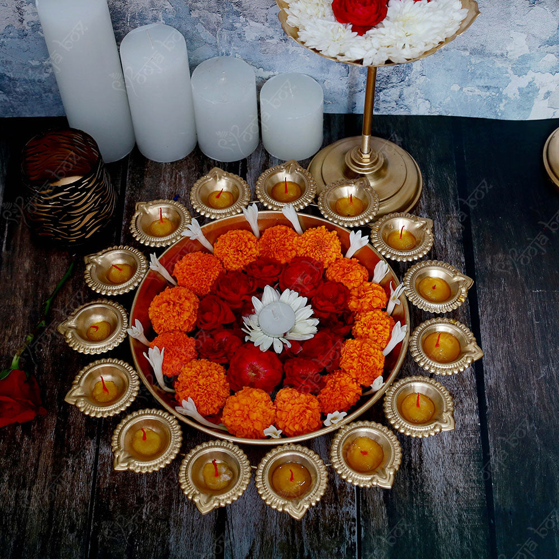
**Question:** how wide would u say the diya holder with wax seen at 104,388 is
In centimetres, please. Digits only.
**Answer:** 7.6

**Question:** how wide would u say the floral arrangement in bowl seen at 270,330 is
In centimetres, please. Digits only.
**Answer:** 28.1

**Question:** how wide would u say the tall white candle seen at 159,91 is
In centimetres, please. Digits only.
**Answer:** 7.2

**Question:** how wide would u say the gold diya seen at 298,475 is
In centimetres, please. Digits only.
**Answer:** 6.7

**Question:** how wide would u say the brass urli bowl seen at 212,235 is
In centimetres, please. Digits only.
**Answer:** 29.3

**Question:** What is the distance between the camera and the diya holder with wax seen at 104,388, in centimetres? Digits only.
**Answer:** 96.7

